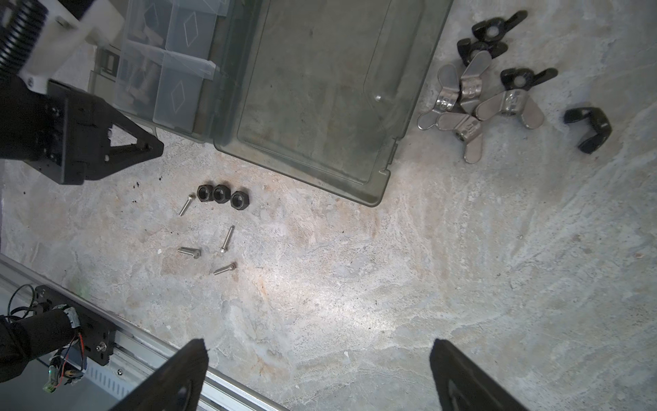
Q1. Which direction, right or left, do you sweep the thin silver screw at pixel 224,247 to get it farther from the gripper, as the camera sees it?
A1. left

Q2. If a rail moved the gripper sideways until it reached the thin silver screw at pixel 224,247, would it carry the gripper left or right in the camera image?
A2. left

